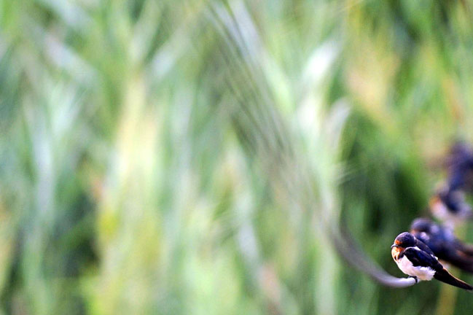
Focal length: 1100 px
Operator: Let me know whether the swallow @ column 421, row 262 exceeds 3 centimeters in width. Return a boolean.
Robot: true
Operator: How long is the swallow @ column 421, row 262 physically? No need to be exact.
Robot: roughly 14 centimeters
Operator: How much distance separates the camera from the swallow @ column 421, row 262? No need to be exact.
Robot: roughly 174 centimeters
